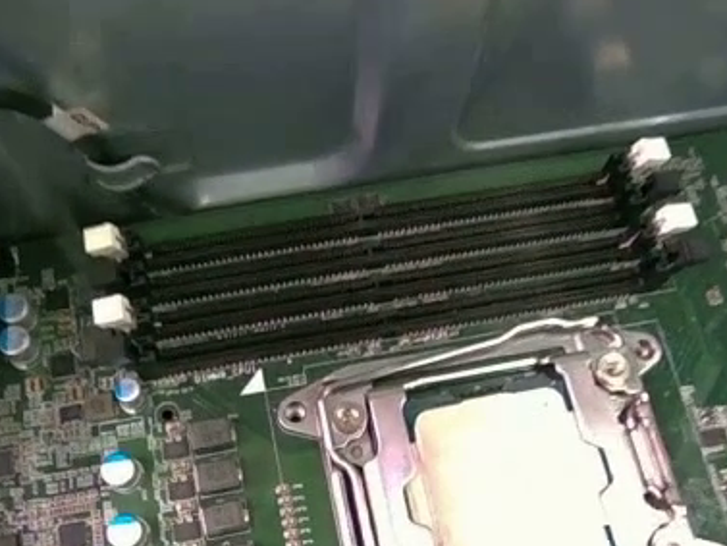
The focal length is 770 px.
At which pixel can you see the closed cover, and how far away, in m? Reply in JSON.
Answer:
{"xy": [402, 504], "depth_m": 0.179}

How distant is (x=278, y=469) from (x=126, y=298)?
0.057 metres

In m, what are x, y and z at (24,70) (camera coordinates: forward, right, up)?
(0.159, -0.071, 0.042)

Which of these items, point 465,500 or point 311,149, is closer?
point 465,500

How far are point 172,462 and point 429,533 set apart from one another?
65 mm

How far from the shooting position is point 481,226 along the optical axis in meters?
0.217

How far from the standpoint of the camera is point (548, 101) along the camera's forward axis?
21.1 centimetres

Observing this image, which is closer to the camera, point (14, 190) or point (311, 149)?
point (14, 190)

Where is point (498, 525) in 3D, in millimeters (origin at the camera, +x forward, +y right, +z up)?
(177, 32, -59)

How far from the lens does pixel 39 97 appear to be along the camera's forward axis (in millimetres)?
167

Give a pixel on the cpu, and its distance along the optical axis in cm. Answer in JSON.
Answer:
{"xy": [508, 485], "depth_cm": 18.1}

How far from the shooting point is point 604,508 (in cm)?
18.2

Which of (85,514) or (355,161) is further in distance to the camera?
(355,161)

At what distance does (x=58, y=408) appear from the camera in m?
0.189

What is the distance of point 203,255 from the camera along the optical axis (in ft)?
0.677

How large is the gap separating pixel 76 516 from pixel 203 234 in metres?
0.081

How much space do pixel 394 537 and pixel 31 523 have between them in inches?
3.46

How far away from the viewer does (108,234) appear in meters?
0.190

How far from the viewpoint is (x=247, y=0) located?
0.157m
